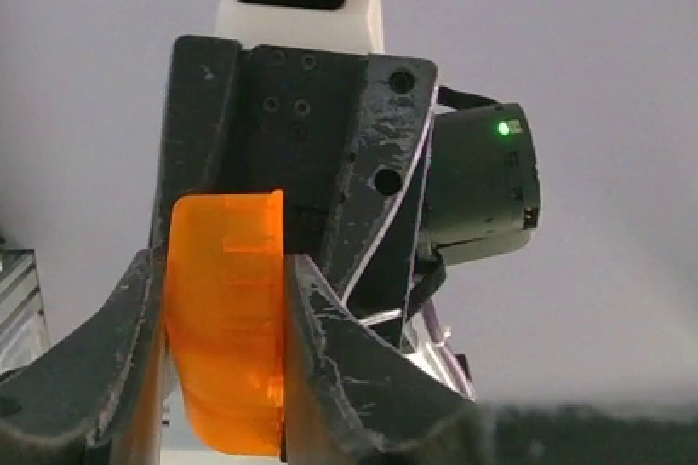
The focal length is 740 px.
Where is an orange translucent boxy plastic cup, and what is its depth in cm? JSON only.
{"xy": [227, 225], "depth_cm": 14.8}
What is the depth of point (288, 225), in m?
0.23
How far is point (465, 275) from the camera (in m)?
0.83
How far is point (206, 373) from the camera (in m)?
0.14
